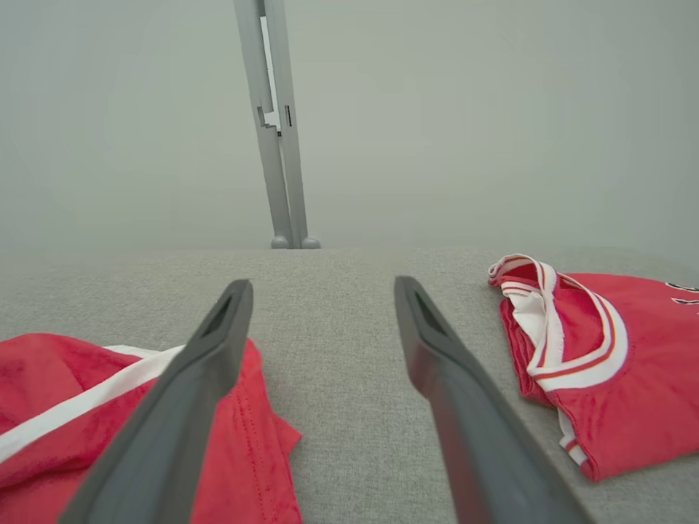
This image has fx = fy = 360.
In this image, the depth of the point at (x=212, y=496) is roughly 17.2 centimeters.
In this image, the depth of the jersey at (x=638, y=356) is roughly 25.8 centimeters.
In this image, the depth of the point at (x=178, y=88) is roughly 62.6 centimeters.
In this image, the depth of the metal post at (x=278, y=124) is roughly 64.9 centimeters.
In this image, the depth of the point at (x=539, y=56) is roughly 57.3 centimeters.
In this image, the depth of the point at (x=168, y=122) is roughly 65.9 centimeters.
